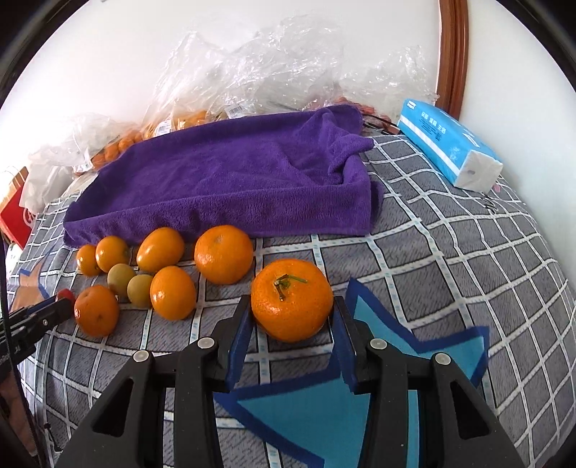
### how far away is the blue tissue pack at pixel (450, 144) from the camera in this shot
18.9 cm

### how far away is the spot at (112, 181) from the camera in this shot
23.0 cm

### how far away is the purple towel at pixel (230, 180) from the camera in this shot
21.8 cm

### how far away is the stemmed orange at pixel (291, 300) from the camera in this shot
9.2 cm

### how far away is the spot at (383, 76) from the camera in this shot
31.0 cm

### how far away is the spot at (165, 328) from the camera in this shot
12.2 cm

